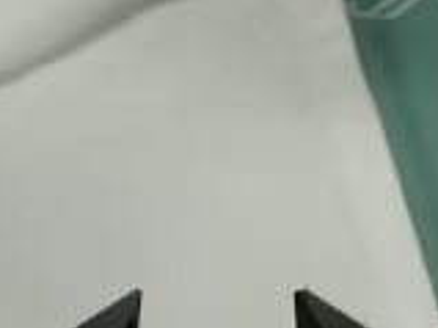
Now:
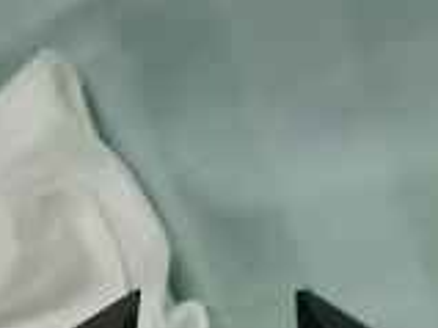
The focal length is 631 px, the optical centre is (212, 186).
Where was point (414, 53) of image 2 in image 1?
out of view
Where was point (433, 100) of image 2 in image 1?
out of view
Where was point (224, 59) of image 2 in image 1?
out of view
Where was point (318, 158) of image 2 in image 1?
out of view
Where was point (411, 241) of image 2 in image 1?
out of view
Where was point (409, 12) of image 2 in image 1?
out of view
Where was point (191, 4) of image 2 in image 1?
out of view
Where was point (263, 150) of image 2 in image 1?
out of view
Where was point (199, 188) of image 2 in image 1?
out of view
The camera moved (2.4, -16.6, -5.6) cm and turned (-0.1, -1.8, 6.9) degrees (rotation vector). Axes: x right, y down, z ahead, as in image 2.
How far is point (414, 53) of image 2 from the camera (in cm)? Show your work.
Same point in image 1: out of view, so can't triangulate
Depth by eye ≈ 18.1 cm
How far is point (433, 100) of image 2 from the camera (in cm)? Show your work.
Same point in image 1: out of view, so can't triangulate
Depth by eye ≈ 18.3 cm
